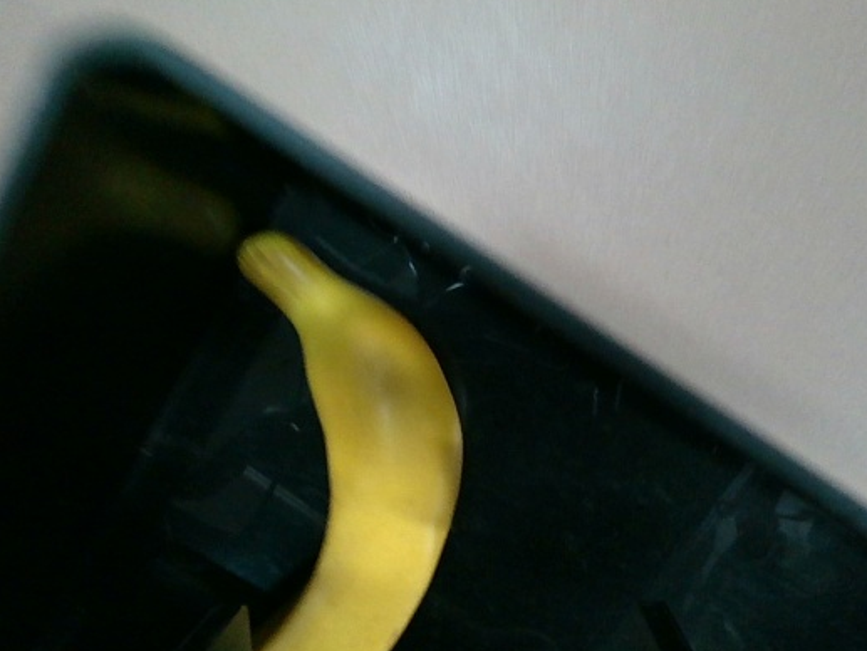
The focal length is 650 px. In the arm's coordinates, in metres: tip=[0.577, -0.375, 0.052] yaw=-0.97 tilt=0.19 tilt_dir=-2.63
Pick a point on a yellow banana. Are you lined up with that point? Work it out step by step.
Yellow banana: at (373, 484)
Going straight down, the gripper lands at: (458, 507)
Offset right in the picture: about -0.021 m
Offset up in the picture: about 0.026 m
Picture right, in the arm's axes = (cos(yaw), sin(yaw)) = (cos(-0.97), sin(-0.97)) = (0.565, -0.825)
Picture up, in the arm's axes = (-sin(yaw), cos(yaw)) = (0.825, 0.565)
Move = offset right * picture right + offset up * picture up = -0.021 * (0.565, -0.825) + 0.026 * (0.825, 0.565) = (0.010, 0.032) m
Goal = tip + move = (0.577, -0.375) + (0.010, 0.032) = (0.587, -0.343) m
Length of the move = sqrt(0.010^2 + 0.032^2) = 0.034 m
Lined up (within 0.02 m)? 0.034 >= 0.02, so no
